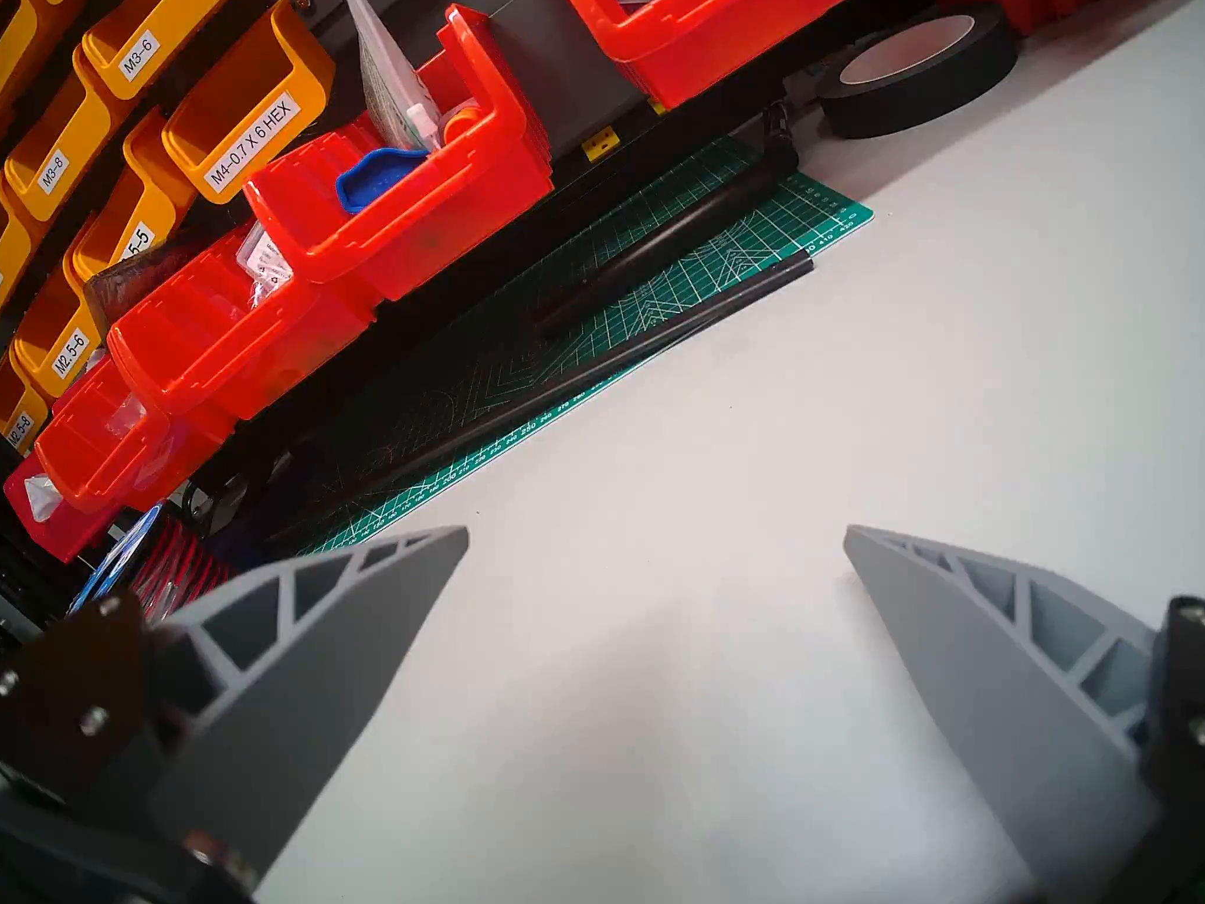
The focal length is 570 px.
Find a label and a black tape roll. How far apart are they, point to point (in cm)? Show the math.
Label: at (281, 109), depth ≈ 25.8 cm
Black tape roll: at (907, 77), depth ≈ 26.5 cm
Gap in the image plane ≈ 31.3 cm
Depth gap = 26.5 - 25.8 = 0.7 cm
Straight-line distance = sqrt(gap in the image plane^2 + depth gap^2) = sqrt(31.3^2 + 0.7^2) = 31.3 cm
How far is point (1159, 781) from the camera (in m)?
0.040
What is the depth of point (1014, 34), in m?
0.275
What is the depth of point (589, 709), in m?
0.142
